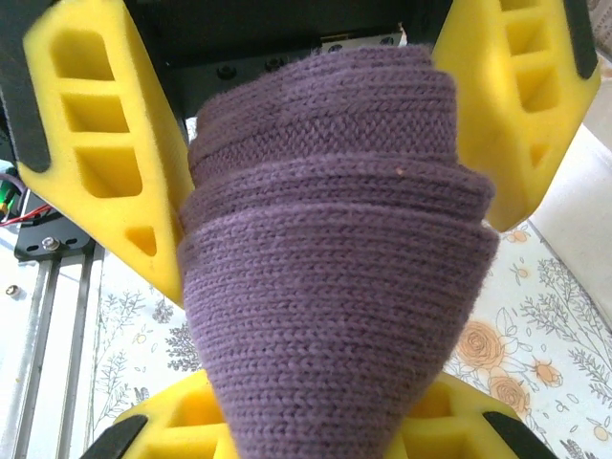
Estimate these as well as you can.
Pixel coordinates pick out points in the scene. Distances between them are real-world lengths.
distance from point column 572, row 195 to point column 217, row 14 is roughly thirteen inches
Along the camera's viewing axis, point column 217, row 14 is four inches out.
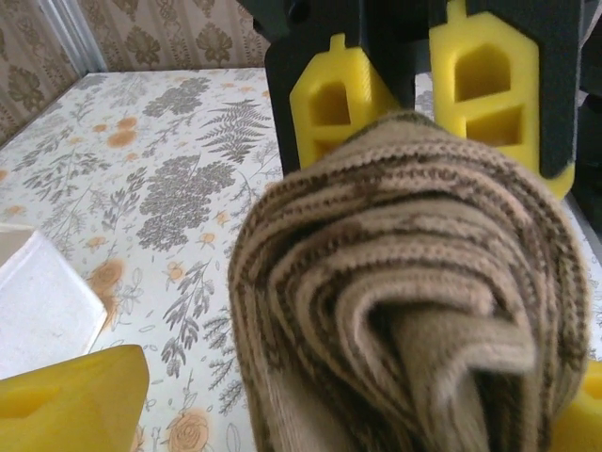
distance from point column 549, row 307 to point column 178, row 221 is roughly fifteen inches
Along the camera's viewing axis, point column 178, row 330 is twelve inches out.
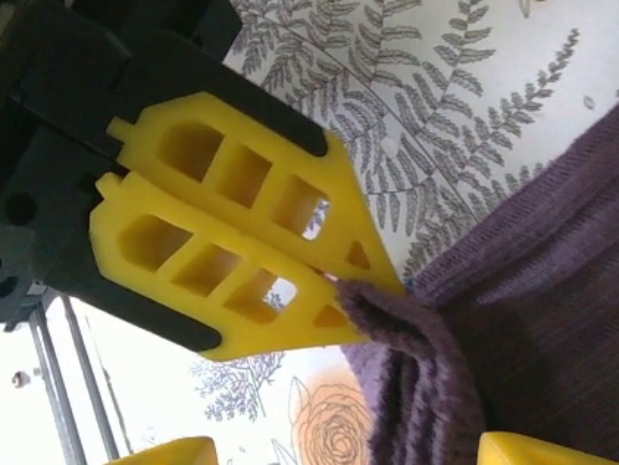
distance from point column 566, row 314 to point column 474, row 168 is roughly two inches
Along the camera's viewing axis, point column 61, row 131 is four inches out.
